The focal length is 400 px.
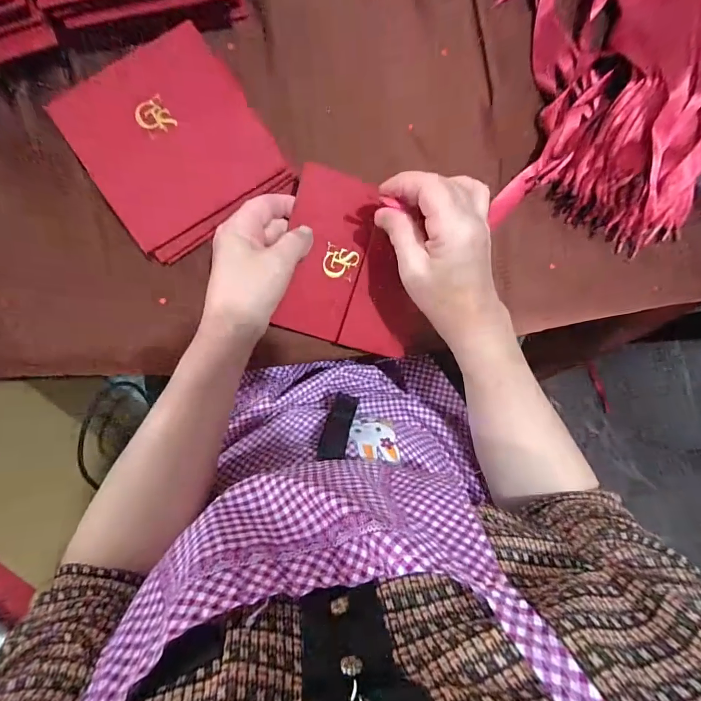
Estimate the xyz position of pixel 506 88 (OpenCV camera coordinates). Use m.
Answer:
(0.152, -0.255, 0.388)

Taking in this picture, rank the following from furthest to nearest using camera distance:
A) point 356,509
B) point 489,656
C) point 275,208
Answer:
1. point 275,208
2. point 356,509
3. point 489,656

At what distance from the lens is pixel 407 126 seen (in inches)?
15.01

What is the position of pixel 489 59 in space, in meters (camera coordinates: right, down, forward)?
(0.136, -0.285, 0.390)

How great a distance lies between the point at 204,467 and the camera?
0.968ft

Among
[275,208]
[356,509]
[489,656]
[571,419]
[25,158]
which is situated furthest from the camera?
[571,419]

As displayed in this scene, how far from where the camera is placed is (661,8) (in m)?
0.383

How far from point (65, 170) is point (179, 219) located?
0.416ft

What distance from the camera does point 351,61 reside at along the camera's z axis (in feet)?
1.246

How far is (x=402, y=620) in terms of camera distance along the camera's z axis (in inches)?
7.66

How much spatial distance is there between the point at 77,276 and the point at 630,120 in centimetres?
53.7

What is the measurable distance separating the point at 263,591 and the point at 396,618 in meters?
0.065

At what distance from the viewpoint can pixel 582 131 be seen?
38.8cm

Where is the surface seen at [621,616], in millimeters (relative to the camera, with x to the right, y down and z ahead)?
(128, 126, 194)

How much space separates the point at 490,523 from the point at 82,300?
0.399 meters

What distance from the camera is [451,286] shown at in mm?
275

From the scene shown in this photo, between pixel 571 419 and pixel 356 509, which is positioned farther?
pixel 571 419

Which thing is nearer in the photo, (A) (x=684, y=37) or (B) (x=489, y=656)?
(B) (x=489, y=656)

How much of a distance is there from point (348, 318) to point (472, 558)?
21.4cm

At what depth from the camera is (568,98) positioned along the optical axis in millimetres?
388

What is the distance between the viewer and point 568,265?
0.403m

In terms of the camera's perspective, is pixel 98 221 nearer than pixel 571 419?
Yes

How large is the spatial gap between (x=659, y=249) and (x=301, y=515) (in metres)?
0.422
